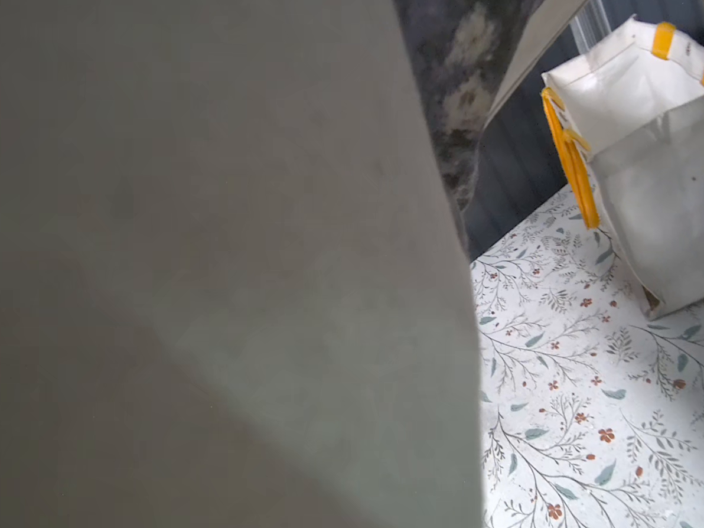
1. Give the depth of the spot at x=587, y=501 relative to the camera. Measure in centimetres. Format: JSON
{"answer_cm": 37}
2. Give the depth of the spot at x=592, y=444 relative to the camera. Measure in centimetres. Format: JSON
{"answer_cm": 40}
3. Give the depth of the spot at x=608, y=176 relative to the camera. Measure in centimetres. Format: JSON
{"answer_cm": 37}
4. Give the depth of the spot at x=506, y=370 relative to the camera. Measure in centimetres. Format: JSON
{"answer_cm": 56}
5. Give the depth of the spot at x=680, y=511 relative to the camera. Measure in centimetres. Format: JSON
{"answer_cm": 31}
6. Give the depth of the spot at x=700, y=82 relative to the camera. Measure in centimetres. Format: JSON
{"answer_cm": 39}
